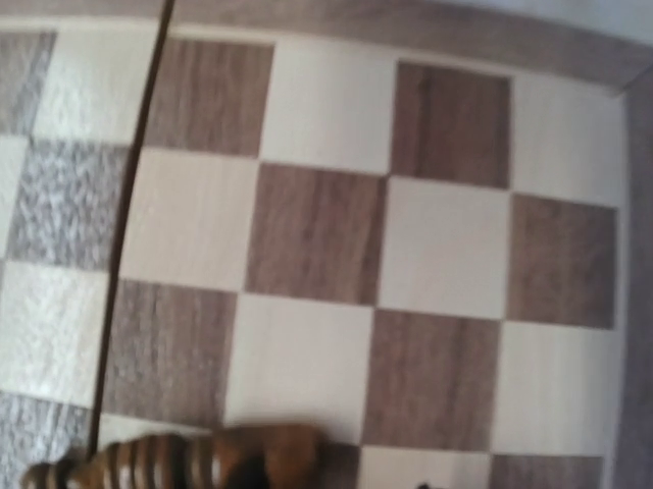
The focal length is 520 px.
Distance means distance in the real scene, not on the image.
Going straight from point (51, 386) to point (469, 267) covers 4 inches.
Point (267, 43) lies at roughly 5 inches from the camera.
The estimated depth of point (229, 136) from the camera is 5 inches.
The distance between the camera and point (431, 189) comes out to 5 inches.
